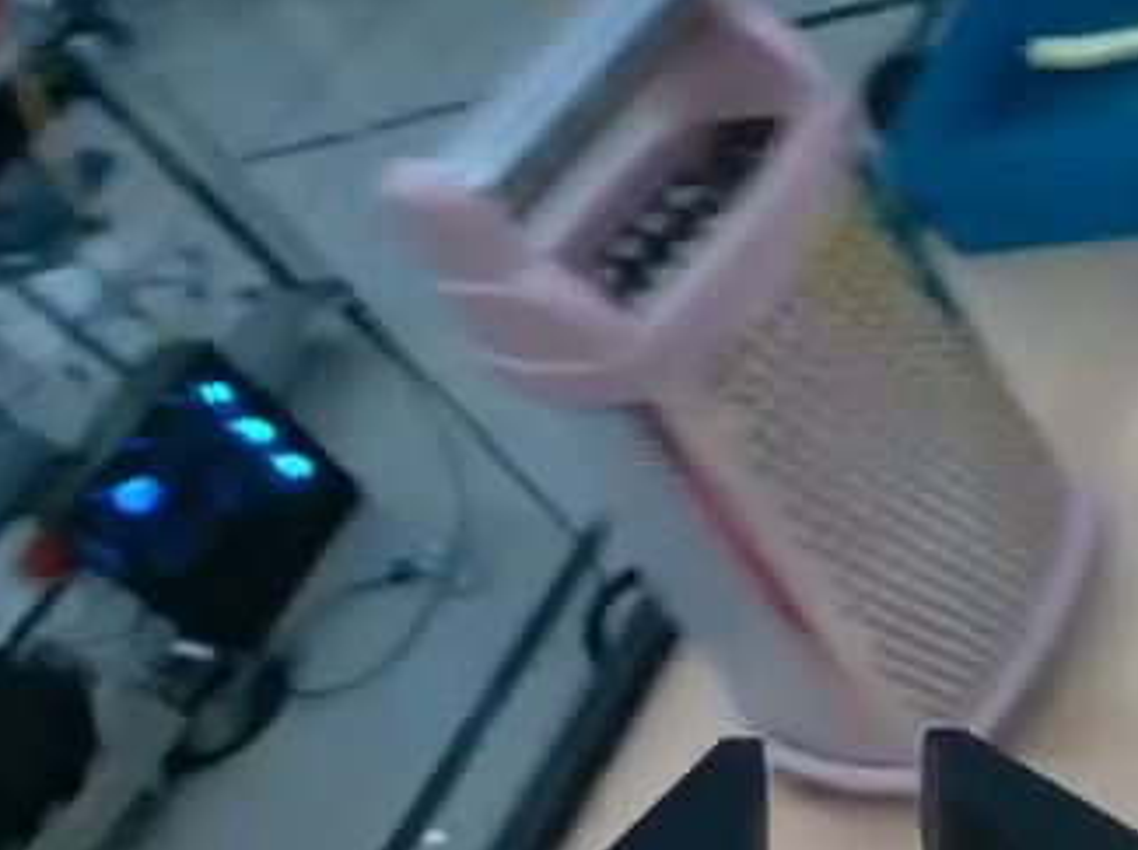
Tell me how wide the box grater is. [inches] -> That'd be about 4.3 inches.
Say the depth of the box grater. [inches] -> Roughly 10.8 inches.
